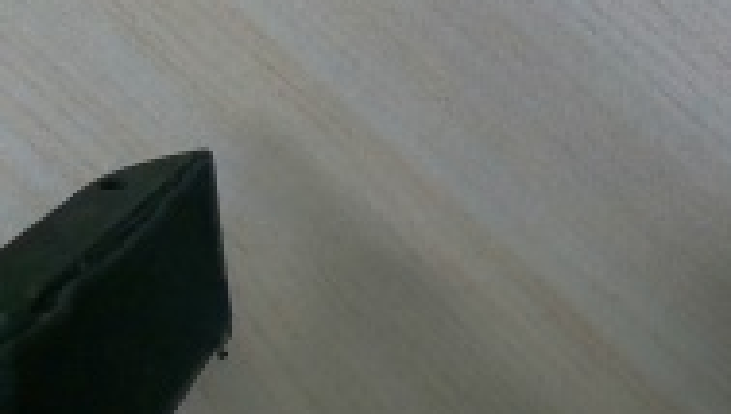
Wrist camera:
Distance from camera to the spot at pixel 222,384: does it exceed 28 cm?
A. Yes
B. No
B
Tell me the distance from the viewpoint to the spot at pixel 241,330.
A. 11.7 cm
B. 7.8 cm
A
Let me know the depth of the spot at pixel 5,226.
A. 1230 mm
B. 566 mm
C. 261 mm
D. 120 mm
D
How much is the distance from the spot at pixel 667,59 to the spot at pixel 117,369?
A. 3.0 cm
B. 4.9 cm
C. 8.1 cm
C
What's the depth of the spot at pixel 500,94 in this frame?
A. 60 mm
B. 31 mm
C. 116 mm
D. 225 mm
C
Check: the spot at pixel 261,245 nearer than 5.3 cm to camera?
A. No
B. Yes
A
